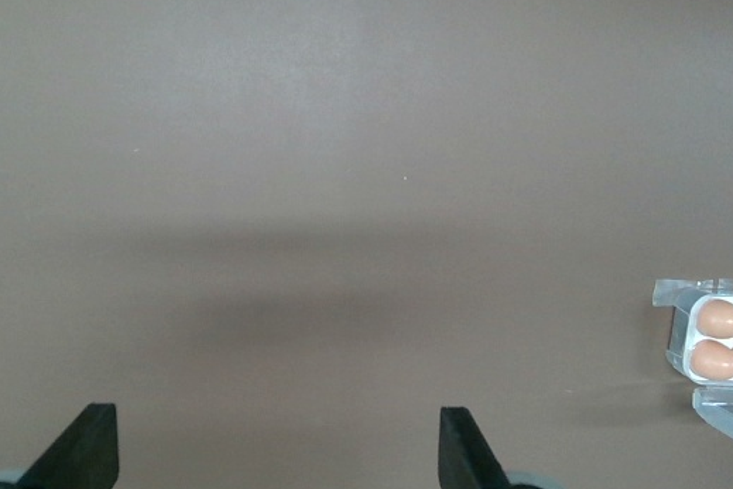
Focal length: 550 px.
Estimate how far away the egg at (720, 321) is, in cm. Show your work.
Real size ≈ 4.0 cm
Opposite edges: (720, 300), (720, 338)
Size in the image = 338 - 300 = 38 px
Depth = focal length · real size / size in the image = 550 · 4.0 / 38 = 57.9 cm
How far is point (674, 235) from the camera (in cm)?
59.4
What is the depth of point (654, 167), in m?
0.582
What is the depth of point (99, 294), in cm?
56.9
